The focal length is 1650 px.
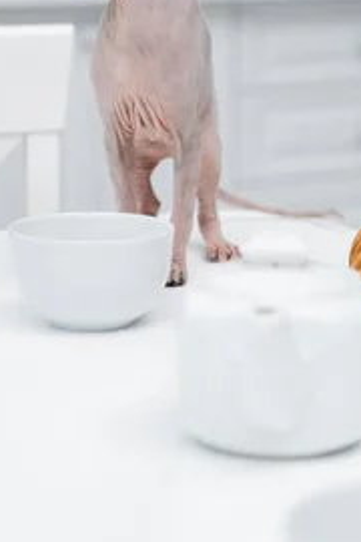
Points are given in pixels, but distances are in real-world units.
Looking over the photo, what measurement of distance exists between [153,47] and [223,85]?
1.92m

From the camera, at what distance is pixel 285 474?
0.78m

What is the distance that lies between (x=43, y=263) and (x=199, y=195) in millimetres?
223

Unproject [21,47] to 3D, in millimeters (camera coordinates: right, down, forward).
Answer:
(-152, -213, 1564)

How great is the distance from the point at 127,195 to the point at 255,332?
445 mm

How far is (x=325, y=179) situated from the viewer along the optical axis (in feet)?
10.5

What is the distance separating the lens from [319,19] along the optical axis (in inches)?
122

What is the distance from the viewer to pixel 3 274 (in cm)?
122

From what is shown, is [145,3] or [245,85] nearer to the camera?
[145,3]

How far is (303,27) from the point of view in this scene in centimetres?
309

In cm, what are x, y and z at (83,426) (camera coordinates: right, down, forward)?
(-5, 8, 86)

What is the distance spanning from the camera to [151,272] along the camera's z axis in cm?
103

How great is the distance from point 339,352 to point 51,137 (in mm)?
853

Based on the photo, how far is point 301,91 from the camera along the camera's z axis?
123 inches

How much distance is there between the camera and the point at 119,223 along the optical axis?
3.63ft

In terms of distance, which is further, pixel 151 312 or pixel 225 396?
pixel 151 312

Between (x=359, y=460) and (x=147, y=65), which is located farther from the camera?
(x=147, y=65)

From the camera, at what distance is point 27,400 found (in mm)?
906

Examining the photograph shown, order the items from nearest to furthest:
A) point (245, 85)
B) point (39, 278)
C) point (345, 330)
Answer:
point (345, 330) → point (39, 278) → point (245, 85)

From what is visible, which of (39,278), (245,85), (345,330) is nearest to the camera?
(345,330)

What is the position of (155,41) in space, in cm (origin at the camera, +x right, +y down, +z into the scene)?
(-2, -15, 110)

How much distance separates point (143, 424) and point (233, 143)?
7.32ft

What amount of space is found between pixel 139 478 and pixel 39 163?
83 cm
